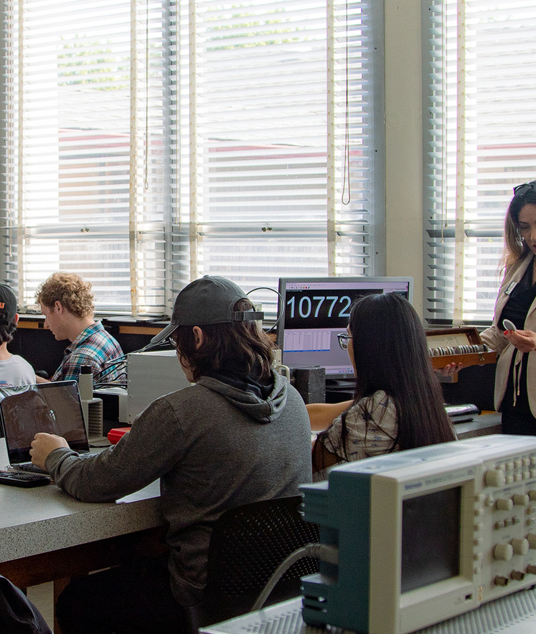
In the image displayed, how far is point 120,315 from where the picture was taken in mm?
5778

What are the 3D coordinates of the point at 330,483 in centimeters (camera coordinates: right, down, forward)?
(5, 14, 107)

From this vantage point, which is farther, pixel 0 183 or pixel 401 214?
pixel 0 183

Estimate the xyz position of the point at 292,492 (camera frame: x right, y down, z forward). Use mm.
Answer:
(51, 390, 2707)

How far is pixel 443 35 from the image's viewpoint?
4.88m

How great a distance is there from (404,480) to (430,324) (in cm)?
393

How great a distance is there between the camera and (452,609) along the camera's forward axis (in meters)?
1.10

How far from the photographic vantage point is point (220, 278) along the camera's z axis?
2.76m

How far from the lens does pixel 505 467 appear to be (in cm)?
117

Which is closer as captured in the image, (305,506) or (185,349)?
(305,506)

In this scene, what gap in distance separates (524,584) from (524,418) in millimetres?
2427

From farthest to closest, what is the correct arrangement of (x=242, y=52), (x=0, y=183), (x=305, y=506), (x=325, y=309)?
(x=0, y=183), (x=242, y=52), (x=325, y=309), (x=305, y=506)

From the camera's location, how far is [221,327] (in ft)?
8.75

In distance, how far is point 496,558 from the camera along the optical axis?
3.81 ft

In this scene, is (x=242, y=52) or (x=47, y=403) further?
(x=242, y=52)

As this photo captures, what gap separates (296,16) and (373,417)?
3.00 meters

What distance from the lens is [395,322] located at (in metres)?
2.62

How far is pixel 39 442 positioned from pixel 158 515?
35 centimetres

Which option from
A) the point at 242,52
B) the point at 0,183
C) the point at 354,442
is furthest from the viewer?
the point at 0,183

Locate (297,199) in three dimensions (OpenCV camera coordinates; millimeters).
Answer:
(128, -524, 5273)

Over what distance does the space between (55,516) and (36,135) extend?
3.92 m

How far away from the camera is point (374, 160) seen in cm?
507

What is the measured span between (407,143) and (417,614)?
407 cm
